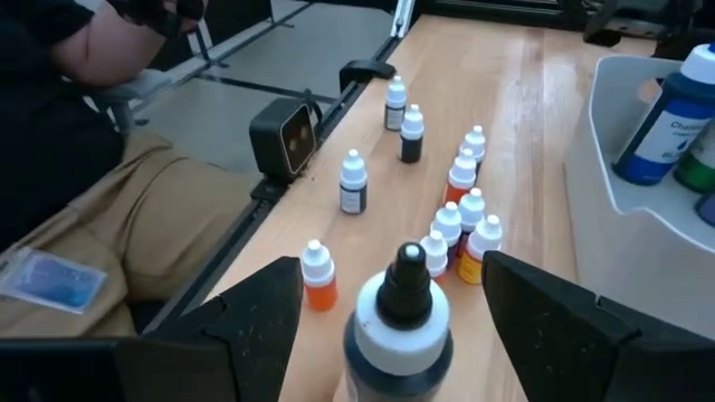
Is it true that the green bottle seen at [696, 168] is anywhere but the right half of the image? No.
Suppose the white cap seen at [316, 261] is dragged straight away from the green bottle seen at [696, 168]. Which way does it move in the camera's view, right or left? Left.
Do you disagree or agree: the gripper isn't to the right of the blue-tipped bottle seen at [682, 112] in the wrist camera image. Agree.
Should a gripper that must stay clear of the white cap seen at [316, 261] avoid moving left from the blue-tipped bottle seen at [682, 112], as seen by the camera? Yes.
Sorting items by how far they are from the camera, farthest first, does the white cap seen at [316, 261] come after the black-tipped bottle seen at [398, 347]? No.
